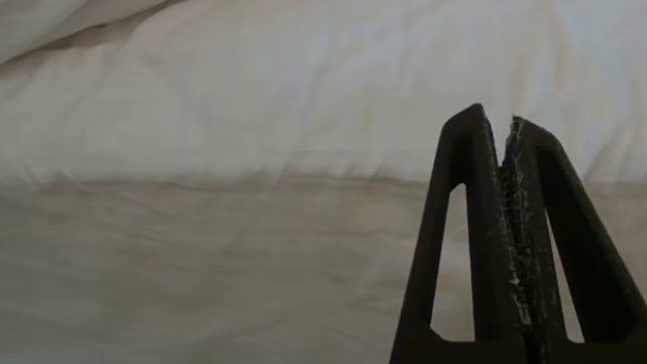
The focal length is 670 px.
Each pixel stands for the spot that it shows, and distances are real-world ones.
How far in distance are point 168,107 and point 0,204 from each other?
0.11 meters

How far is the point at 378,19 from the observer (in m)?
0.41

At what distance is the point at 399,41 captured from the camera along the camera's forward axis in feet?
1.29

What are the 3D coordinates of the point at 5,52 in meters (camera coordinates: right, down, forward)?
(-0.174, -0.073, 0.415)

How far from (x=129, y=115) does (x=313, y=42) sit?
0.11 metres

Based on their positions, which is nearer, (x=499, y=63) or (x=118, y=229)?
(x=499, y=63)

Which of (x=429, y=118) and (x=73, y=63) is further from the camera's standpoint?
(x=73, y=63)

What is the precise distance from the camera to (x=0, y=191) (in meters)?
0.42

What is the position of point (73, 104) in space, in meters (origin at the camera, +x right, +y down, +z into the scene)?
(-0.138, -0.044, 0.413)

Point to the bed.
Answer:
(453, 290)

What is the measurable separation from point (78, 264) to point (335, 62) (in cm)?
19.9

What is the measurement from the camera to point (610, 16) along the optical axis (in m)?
0.39

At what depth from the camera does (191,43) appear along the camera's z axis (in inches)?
16.45

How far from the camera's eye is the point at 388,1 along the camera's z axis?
418 millimetres

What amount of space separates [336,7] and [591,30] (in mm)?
157

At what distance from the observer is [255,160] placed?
382mm

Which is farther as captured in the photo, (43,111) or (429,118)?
(43,111)

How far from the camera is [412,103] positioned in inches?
14.63
